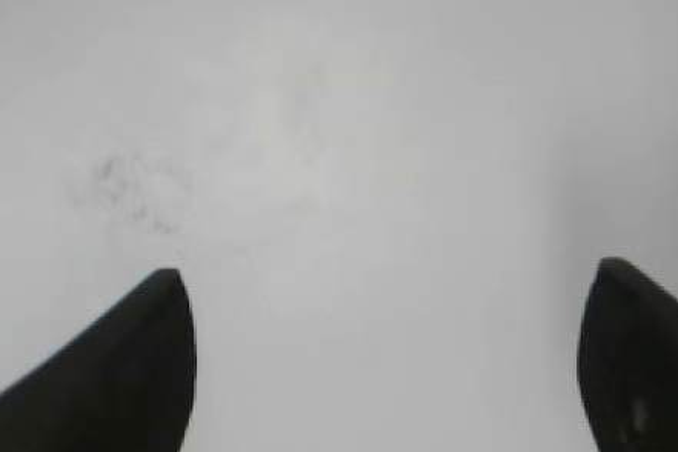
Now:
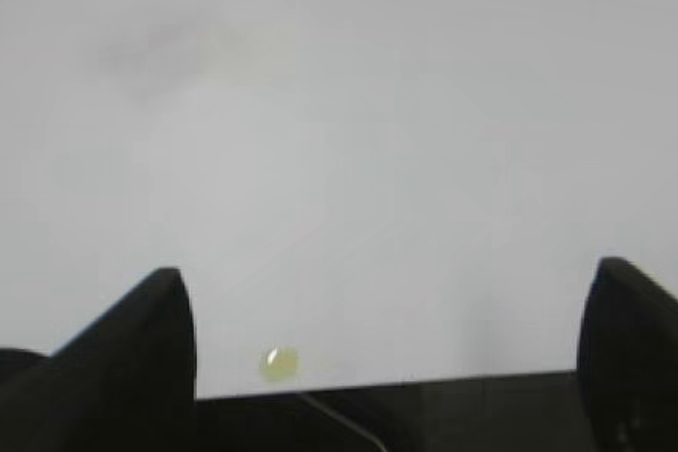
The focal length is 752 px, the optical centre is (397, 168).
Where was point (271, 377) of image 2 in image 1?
out of view
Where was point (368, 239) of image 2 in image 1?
out of view
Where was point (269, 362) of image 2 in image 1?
out of view
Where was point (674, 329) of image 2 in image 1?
on the gripper
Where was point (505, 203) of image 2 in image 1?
out of view
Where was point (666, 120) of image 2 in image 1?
out of view
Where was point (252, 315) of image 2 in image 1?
out of view
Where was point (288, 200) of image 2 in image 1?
out of view
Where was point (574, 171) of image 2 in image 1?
out of view
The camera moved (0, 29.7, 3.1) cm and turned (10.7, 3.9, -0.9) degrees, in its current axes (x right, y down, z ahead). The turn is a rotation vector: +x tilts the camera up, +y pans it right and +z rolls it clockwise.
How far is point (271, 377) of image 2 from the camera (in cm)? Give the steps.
In image 1: out of view, so can't triangulate
Depth by eye ≈ 28.0 cm
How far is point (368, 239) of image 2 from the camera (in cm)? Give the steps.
In image 1: out of view, so can't triangulate
Depth by eye ≈ 28.7 cm
